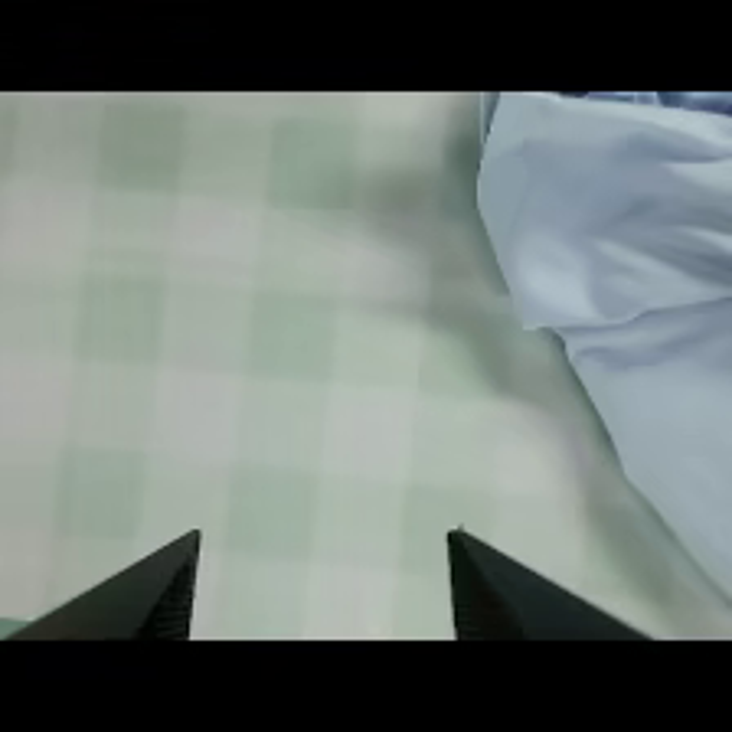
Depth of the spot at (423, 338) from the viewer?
13.5 in
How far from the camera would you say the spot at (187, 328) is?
13.7 in
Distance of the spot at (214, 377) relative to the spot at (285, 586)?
4.0 in
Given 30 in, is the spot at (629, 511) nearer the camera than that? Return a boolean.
true
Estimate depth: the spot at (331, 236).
13.8 in
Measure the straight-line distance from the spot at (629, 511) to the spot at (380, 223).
6.8 in
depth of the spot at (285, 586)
13.3 in
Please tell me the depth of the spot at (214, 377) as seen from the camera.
13.7 in
